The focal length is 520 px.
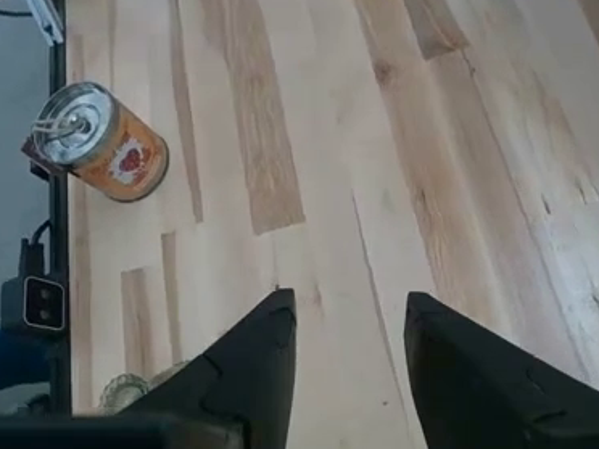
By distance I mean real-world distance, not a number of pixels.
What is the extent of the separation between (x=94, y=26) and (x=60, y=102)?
195mm

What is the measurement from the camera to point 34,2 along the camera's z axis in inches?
22.83

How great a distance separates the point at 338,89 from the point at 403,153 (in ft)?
0.29

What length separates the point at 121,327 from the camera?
0.45 meters

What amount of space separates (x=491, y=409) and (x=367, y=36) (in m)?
0.46

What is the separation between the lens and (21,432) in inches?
1.38

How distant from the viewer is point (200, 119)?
0.50 meters

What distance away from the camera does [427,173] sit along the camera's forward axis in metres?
0.42

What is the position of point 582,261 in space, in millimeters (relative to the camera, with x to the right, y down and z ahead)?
(200, 26, 366)

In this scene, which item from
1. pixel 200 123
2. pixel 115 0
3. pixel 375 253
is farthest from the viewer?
pixel 115 0

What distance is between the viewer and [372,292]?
15.80 inches

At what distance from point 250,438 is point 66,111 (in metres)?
0.44

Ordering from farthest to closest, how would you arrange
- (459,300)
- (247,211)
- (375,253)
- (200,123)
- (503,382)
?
1. (200,123)
2. (247,211)
3. (375,253)
4. (459,300)
5. (503,382)

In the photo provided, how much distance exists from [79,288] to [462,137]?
36.3cm

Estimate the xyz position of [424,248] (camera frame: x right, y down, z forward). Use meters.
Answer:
(0.096, 0.019, 0.401)

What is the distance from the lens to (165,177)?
49.2 cm

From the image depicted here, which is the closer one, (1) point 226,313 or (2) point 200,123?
(1) point 226,313

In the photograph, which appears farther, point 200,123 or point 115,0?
point 115,0

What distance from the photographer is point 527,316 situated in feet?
1.20

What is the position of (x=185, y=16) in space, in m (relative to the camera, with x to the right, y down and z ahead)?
(-0.121, -0.222, 0.555)

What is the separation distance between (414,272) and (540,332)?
0.10 metres

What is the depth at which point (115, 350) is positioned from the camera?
0.45m

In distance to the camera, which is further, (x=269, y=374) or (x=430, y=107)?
(x=430, y=107)
